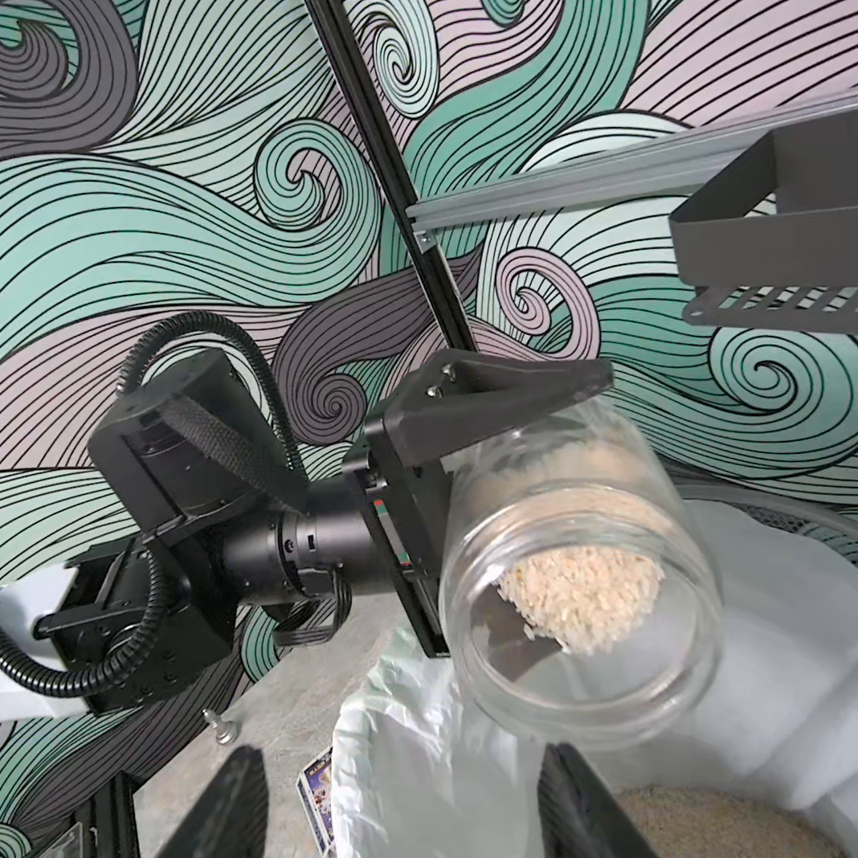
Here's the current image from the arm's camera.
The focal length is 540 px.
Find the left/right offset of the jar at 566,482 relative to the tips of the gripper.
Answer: right 5.1 cm
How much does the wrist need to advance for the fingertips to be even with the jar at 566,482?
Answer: 8.6 cm
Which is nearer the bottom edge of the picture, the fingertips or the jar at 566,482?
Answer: the fingertips
